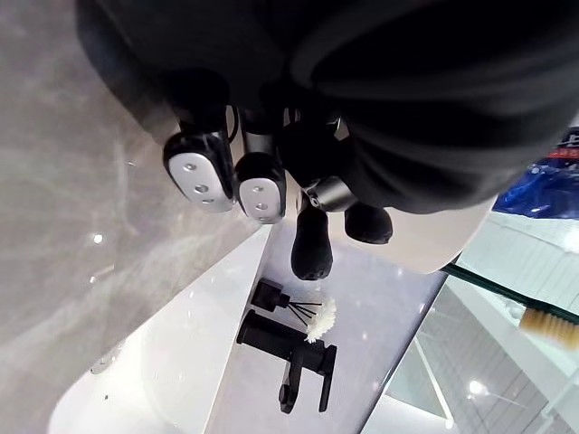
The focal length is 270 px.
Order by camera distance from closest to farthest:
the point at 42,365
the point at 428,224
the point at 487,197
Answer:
the point at 487,197 < the point at 42,365 < the point at 428,224

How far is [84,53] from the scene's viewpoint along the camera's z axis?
0.07m

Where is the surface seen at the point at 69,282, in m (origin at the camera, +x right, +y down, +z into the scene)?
(-0.070, 0.017, 0.084)

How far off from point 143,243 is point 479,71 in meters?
0.12

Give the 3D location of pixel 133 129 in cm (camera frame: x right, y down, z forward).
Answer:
(-5.3, -3.2, 8.8)

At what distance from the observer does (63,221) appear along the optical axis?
7.5 centimetres

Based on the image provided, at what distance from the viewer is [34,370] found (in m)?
0.08

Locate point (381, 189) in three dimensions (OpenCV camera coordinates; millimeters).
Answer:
(23, -10, 72)

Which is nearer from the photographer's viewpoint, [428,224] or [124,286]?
[124,286]

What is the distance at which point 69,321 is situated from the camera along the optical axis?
9.0 cm

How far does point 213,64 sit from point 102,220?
0.06 m

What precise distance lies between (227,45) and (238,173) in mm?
43

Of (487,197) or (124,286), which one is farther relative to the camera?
(124,286)

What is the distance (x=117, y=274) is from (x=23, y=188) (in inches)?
1.93

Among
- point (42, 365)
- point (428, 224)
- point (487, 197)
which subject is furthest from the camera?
point (428, 224)

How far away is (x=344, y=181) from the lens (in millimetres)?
83

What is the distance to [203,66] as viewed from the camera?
6.6 centimetres

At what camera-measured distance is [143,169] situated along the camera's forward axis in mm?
97

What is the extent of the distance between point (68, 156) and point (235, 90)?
1.83 inches

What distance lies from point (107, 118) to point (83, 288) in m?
0.06

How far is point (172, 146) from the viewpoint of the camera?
8.8cm

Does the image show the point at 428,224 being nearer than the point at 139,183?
No

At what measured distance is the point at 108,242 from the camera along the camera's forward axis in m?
0.09
